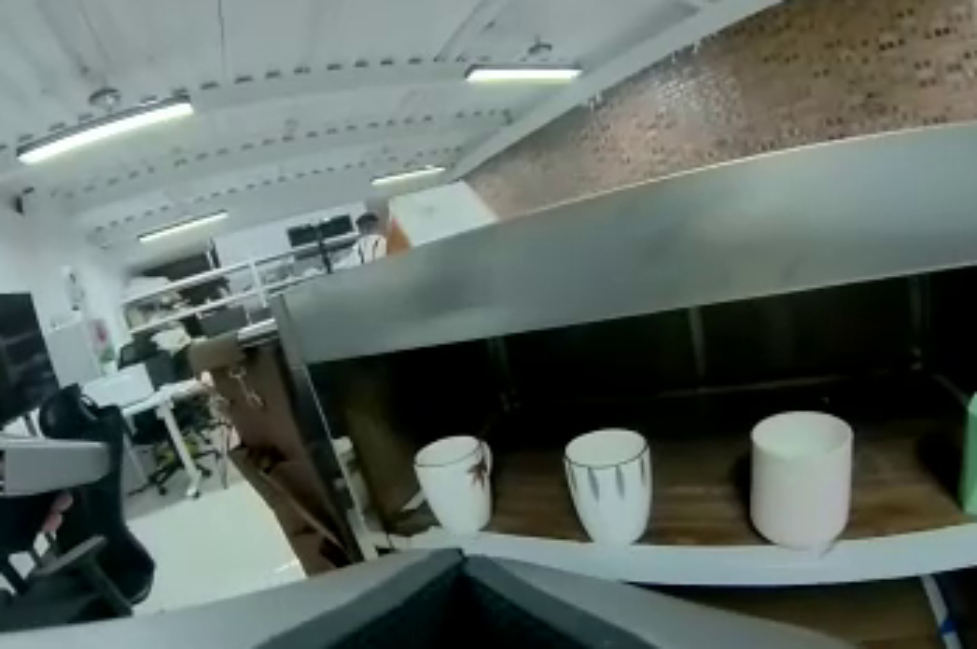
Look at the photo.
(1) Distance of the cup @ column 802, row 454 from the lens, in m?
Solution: Around 0.273 meters.
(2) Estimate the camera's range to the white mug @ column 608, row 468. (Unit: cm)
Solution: It's 33.9 centimeters away.
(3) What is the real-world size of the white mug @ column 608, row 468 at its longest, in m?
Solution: Estimated 0.108 meters.
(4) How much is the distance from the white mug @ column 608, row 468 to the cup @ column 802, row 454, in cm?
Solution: The distance is about 15.5 centimeters.
